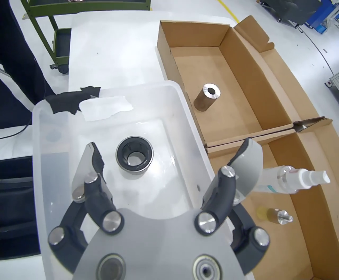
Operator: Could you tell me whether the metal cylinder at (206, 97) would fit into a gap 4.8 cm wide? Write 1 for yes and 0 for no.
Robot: 1
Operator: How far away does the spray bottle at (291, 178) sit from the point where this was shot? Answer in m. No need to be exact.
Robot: approx. 0.15 m
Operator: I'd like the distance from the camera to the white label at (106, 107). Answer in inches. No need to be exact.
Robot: approx. 8 in
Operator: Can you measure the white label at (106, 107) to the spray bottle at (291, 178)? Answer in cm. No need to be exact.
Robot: approx. 28 cm
